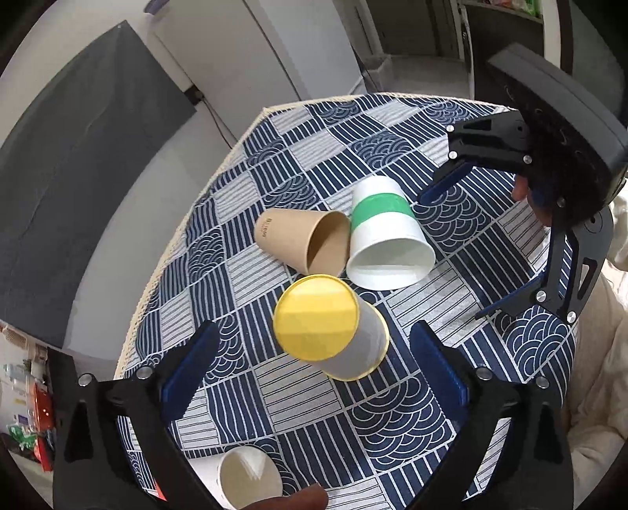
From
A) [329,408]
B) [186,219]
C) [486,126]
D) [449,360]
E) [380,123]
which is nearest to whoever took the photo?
[449,360]

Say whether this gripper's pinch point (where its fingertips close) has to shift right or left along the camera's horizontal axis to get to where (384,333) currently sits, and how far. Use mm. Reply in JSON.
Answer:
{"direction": "right", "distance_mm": 61}

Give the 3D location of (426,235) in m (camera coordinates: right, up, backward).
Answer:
(0.116, 0.021, -0.227)

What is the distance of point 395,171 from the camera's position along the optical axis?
278mm

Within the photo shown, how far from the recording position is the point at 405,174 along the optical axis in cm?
27.0

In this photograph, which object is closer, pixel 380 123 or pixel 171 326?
pixel 171 326

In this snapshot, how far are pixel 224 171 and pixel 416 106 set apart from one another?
36.0cm

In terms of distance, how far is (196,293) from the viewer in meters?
0.301

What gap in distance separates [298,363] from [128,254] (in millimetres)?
890

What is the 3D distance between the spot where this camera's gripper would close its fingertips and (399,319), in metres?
0.106

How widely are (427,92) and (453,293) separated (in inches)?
76.15

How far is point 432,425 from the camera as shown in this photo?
144mm

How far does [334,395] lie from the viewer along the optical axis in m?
0.187

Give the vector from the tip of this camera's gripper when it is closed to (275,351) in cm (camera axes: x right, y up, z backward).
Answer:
(-3.8, -6.1, -9.6)

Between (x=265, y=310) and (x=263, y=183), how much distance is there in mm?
205

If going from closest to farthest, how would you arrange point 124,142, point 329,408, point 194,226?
1. point 329,408
2. point 194,226
3. point 124,142

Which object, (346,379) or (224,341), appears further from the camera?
(224,341)

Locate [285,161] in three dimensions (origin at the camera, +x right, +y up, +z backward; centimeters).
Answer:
(-4.4, 15.0, -36.3)

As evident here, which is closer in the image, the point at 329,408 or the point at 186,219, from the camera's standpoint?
the point at 329,408

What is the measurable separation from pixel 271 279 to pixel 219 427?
0.603 feet

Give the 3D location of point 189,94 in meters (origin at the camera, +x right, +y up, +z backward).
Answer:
(-0.525, 0.687, -0.758)

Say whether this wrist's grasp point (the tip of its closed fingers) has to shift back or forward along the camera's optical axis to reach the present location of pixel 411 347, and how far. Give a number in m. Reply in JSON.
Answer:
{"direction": "back", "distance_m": 0.021}

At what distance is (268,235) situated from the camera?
0.770 feet

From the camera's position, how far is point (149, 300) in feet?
1.107

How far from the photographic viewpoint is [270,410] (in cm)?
19.7

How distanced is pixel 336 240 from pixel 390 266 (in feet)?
0.208

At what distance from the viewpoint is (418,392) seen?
6.41 inches
